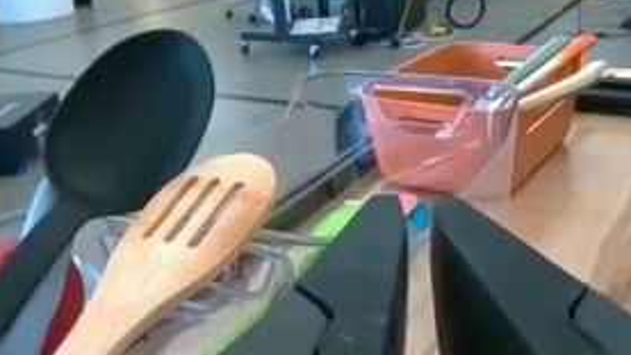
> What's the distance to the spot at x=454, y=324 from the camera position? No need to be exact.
9 cm.
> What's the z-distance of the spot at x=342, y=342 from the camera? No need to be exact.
7 cm.
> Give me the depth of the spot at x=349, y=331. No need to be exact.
7 cm.
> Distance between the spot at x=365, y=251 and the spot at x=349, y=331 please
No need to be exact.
2 cm.
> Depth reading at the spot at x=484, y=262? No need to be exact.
8 cm.
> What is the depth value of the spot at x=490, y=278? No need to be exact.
8 cm.
